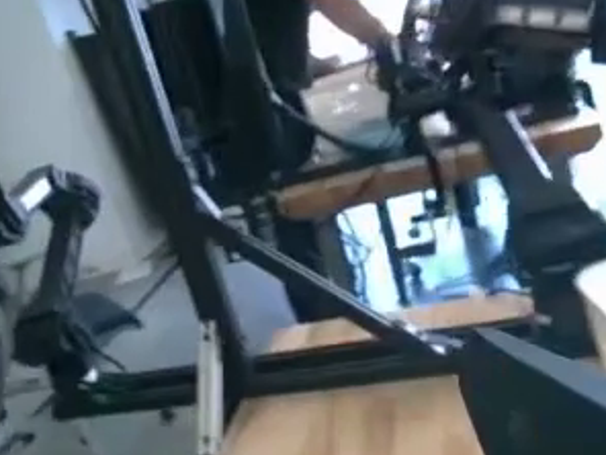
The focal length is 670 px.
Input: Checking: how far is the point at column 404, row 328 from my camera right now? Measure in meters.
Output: About 0.738 m from the camera.
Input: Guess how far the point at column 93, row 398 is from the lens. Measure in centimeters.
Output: 85.1 cm from the camera.
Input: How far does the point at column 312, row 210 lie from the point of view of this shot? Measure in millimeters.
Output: 1782 mm, roughly.
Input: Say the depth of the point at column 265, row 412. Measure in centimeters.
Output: It's about 75.0 cm away.
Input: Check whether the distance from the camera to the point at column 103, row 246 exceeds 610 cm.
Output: no
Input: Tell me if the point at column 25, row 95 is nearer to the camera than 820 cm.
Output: yes
